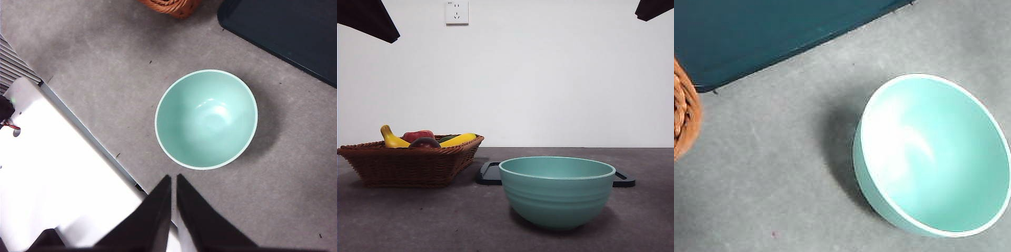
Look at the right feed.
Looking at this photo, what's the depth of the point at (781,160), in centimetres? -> The estimated depth of the point at (781,160) from the camera is 33.8 cm.
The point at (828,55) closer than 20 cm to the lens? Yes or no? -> No
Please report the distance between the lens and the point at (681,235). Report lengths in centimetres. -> From the viewpoint of this photo, the point at (681,235) is 29.1 cm away.
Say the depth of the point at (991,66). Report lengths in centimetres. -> The camera is separated from the point at (991,66) by 46.4 cm.
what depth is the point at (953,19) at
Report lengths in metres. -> Looking through the camera, the point at (953,19) is about 0.471 m away.
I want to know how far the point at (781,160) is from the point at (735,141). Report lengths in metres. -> distance from the point at (781,160) to the point at (735,141) is roughly 0.035 m
